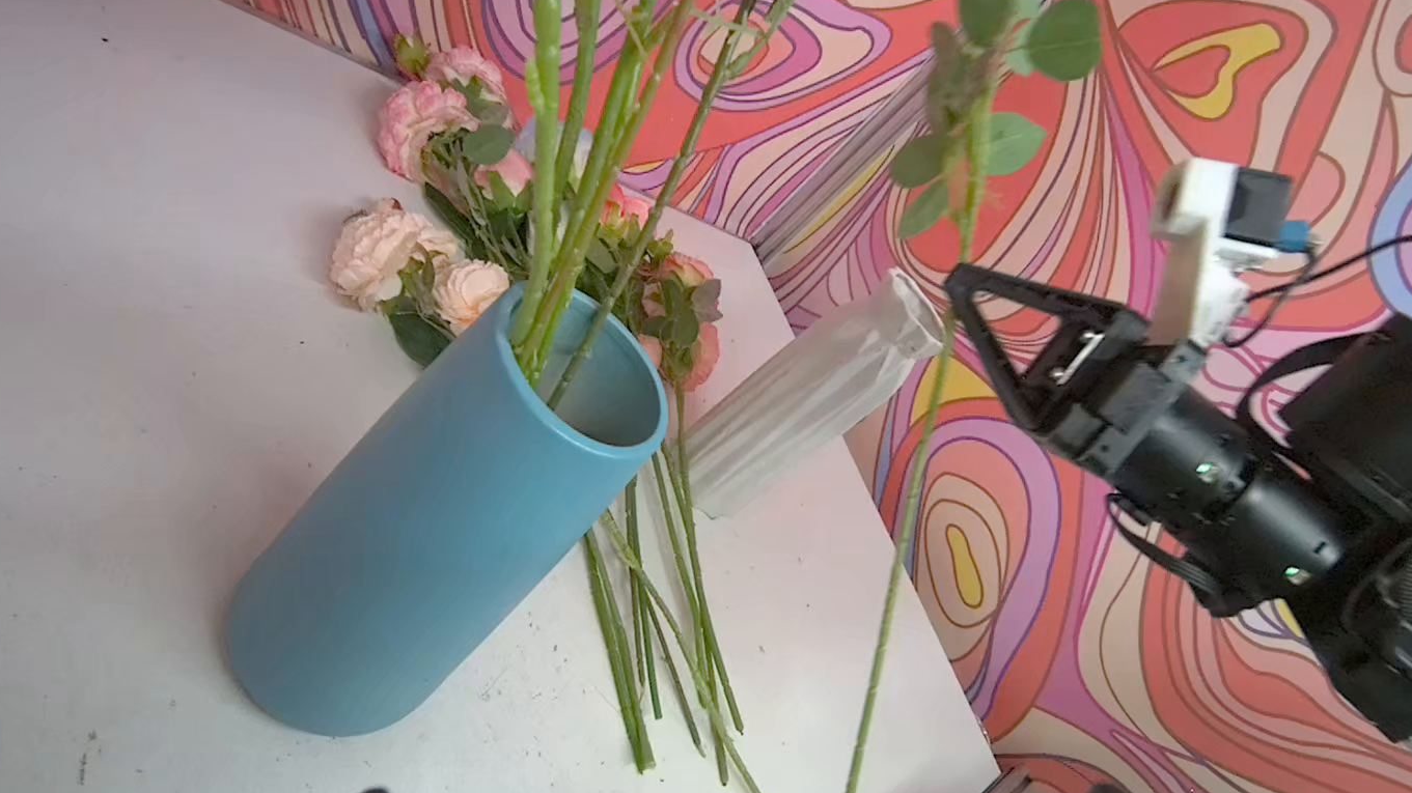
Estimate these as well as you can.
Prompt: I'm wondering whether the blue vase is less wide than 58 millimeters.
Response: no

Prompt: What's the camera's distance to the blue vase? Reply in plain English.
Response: Close to 222 millimeters.

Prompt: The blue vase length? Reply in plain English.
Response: Estimated 217 millimeters.

